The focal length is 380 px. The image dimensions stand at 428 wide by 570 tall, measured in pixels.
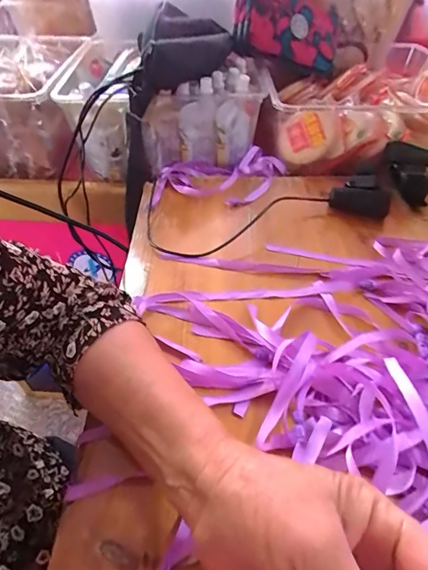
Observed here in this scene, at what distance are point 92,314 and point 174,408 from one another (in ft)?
0.344

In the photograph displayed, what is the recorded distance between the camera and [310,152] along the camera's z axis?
0.563 metres

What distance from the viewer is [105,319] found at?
286 mm

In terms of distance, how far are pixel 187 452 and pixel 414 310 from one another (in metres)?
0.272

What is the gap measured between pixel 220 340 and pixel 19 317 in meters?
0.167

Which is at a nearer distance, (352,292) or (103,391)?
(103,391)

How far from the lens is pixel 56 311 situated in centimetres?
29.3

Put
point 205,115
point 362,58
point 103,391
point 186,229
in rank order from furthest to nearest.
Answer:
point 362,58 > point 205,115 > point 186,229 > point 103,391

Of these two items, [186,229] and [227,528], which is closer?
[227,528]

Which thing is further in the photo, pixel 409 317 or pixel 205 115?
pixel 205 115

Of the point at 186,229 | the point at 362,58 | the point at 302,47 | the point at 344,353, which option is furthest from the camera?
the point at 362,58

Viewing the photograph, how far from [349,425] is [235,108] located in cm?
45.4

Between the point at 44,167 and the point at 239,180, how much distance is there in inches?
12.67

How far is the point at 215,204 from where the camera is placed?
1.679 feet

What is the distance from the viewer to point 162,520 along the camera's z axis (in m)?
0.250

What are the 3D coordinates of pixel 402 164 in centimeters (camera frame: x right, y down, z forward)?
(25.3, -16.2, 51.6)

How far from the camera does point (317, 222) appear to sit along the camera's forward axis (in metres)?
0.491

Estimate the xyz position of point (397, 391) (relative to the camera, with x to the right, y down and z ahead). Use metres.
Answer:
(0.142, 0.083, 0.298)

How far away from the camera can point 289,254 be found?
0.438m

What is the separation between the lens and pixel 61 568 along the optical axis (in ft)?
0.787

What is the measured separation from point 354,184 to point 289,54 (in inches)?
11.57

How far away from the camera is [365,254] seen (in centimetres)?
43.5

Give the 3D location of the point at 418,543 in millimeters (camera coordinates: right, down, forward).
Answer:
(86, 110, 163)
